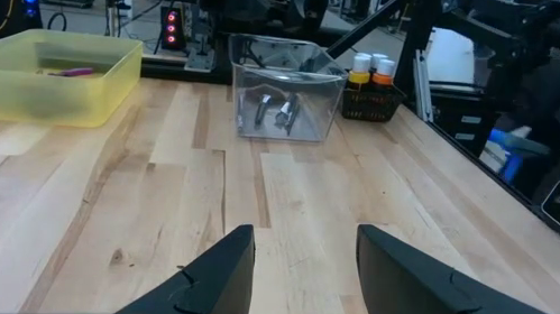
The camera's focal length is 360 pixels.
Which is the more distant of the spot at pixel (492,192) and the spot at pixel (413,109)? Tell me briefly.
The spot at pixel (413,109), I'd say.
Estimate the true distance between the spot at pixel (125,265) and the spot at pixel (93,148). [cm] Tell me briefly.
roughly 20.5 cm
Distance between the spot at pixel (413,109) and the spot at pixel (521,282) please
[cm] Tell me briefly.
Roughly 46.2 cm.
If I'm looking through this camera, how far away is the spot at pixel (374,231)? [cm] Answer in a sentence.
The camera is 10.0 cm from the spot at pixel (374,231).
